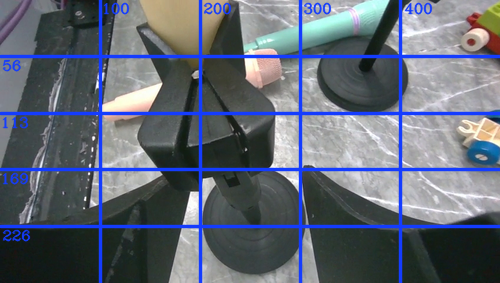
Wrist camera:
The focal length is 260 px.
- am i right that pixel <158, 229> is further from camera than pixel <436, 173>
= No.
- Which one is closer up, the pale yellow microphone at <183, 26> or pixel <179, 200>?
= pale yellow microphone at <183, 26>
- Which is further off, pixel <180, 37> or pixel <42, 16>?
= pixel <42, 16>
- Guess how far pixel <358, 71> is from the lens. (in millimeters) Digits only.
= 327
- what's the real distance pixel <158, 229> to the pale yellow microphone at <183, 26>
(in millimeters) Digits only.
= 79
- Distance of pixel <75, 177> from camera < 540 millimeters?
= Yes.
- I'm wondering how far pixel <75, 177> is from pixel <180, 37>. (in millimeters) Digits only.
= 300
